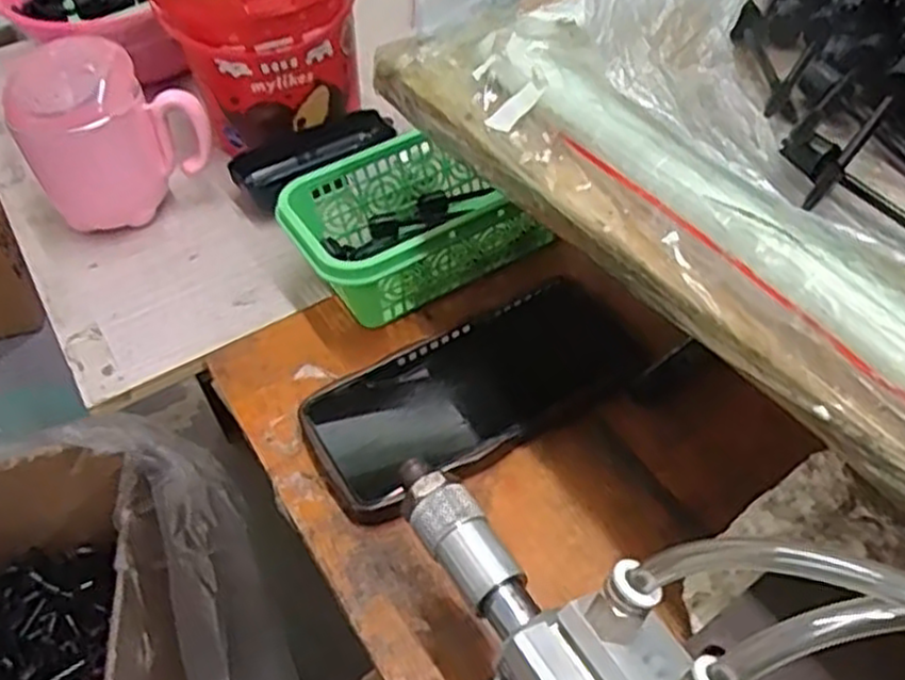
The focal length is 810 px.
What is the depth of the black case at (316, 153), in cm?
56.4
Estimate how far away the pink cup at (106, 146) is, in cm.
52.0
